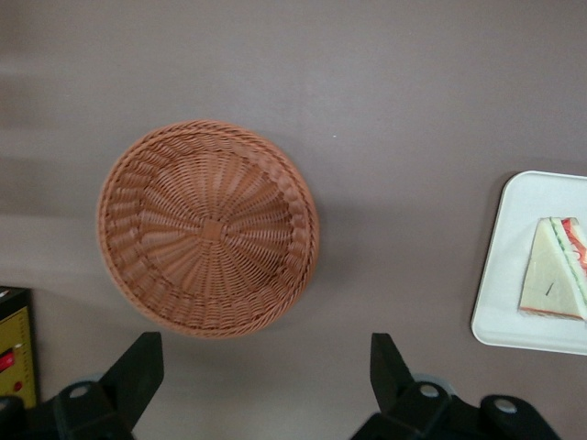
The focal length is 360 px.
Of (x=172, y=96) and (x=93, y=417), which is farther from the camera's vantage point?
(x=172, y=96)

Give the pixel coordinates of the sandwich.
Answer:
[556,282]

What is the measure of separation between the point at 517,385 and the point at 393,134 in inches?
17.70

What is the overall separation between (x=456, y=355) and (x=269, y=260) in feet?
1.089

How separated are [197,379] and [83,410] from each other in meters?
0.530

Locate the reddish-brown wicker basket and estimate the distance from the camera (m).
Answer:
[208,227], 0.507 m

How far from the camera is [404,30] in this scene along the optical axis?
45.8 centimetres

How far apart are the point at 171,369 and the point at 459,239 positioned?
1.620ft

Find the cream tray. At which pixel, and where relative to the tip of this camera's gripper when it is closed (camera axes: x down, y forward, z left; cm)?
[514,275], offset (2.2, 35.9, -33.4)

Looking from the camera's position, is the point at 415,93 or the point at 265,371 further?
the point at 265,371

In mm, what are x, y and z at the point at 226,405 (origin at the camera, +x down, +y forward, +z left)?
(300, 586, 116)

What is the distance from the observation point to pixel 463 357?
1.832 feet

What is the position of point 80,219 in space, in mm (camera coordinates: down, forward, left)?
(-8, 521, 318)

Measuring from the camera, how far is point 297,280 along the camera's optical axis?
0.480 metres

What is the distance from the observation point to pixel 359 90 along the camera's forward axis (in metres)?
0.474

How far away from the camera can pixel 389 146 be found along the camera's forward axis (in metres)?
0.490

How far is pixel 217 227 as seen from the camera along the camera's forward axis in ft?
1.662

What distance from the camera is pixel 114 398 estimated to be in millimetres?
112

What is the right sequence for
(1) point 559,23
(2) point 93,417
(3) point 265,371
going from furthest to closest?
(3) point 265,371 → (1) point 559,23 → (2) point 93,417

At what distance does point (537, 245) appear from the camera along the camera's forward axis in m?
0.510
